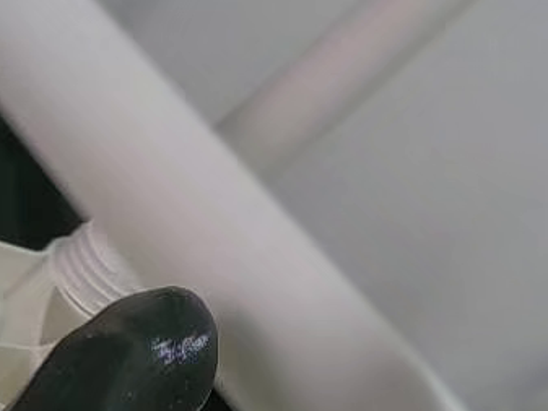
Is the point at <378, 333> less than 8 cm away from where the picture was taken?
no
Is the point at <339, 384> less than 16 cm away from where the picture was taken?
yes
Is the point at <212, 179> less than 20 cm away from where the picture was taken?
yes
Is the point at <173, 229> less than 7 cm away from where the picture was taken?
no
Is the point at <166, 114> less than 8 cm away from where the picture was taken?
no
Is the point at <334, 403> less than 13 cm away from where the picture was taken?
yes
